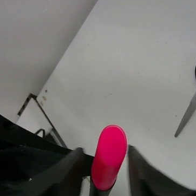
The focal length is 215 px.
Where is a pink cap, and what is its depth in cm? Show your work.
Position in the image: (109, 155)
Opposite edges: (94, 154), (122, 161)
Size in the image = √((122 − 94)² + (161 − 154)²) = 29 px
Actual size ≈ 1.6 cm
Distance from the camera = focal length × actual size ÷ size in the image = 215 × 1.6 ÷ 29 = 11.9 cm
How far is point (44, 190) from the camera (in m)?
0.074
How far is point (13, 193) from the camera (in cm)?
7.0
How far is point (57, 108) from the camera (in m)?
0.618
